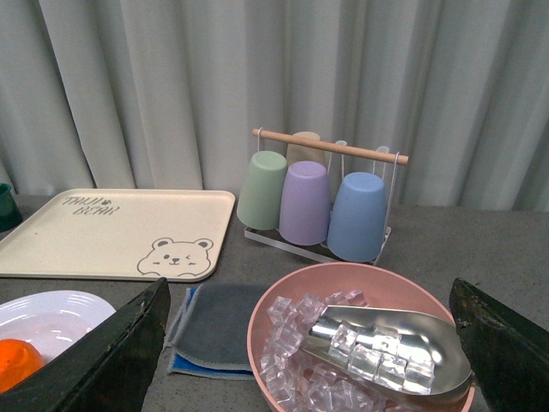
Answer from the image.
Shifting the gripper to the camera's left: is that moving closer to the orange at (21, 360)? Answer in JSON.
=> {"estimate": "yes"}
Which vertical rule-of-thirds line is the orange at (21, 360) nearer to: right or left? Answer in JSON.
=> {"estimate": "left"}
